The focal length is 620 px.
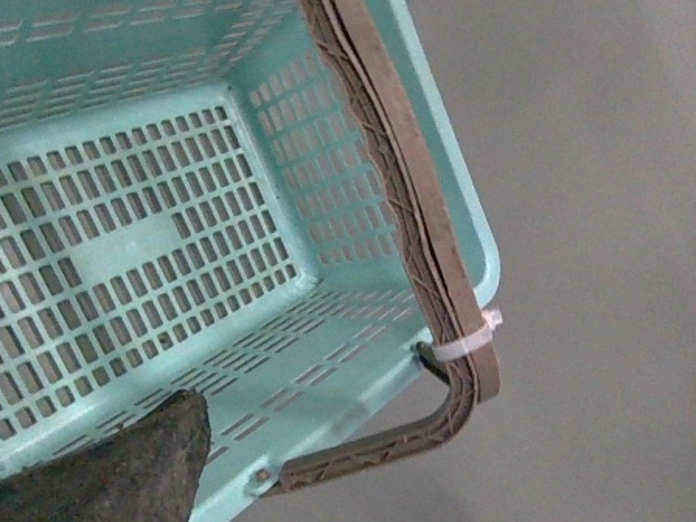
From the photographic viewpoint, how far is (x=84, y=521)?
69mm

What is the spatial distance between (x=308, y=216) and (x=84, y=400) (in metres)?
0.231

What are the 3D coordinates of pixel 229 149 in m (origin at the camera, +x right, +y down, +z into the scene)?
(-0.101, -0.095, 0.542)

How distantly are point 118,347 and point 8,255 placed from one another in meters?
0.097

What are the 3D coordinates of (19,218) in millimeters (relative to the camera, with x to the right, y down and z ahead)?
(-223, -29, 437)

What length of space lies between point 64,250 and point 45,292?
0.032 meters

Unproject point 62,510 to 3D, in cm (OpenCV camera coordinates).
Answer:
(-3.1, 2.7, 6.9)

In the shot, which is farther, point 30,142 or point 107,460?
point 30,142

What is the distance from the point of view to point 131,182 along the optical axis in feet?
1.600

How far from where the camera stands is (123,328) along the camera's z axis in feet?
1.549

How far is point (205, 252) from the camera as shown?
1.715ft

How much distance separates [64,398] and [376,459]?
26.2cm

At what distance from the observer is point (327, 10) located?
0.763ft

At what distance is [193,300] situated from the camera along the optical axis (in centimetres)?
50.6

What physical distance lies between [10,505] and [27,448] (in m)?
0.406

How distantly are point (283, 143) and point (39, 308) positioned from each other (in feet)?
0.747

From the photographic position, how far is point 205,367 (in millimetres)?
485

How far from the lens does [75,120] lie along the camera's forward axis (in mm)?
462

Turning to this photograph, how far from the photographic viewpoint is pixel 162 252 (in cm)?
49.7
